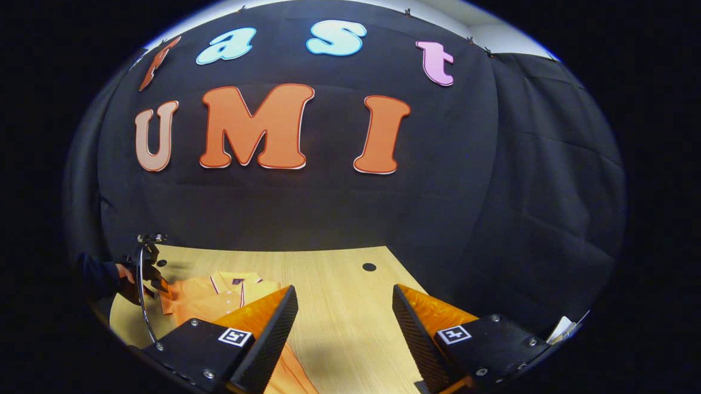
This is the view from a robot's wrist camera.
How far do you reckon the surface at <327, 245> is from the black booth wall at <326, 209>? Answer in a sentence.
The distance is about 18.0 centimeters.

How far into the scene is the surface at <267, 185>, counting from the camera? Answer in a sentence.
It's 60.0 centimeters away.

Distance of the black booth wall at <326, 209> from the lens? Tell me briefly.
About 68.7 centimeters.

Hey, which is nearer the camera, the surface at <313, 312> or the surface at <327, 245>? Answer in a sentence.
I'd say the surface at <313, 312>.

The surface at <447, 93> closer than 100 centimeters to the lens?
yep

